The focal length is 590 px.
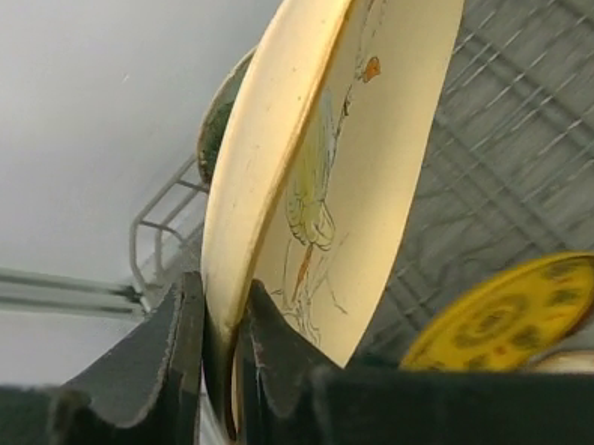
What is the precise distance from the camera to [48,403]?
0.105 ft

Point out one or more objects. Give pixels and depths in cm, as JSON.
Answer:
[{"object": "round cream floral plate", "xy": [349, 136], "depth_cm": 21.3}]

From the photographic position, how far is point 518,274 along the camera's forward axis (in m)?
0.370

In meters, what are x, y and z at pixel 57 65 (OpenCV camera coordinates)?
(-0.182, -0.120, 0.430)

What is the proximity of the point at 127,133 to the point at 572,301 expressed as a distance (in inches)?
14.80

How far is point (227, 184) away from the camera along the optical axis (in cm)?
12.5

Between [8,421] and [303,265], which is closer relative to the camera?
[8,421]

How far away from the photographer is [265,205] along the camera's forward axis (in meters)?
0.114

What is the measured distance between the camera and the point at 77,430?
0.104 ft

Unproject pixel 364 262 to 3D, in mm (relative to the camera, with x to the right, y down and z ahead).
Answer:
(26, 16, 237)

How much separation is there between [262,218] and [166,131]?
45.4 cm

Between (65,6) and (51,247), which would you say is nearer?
(65,6)

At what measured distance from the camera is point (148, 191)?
0.592m

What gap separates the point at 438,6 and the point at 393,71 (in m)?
0.027

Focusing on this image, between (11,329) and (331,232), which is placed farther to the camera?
(11,329)

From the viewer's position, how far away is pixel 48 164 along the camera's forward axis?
1.617 feet

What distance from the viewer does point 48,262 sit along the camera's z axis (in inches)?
22.88

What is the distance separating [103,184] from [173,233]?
0.087 metres
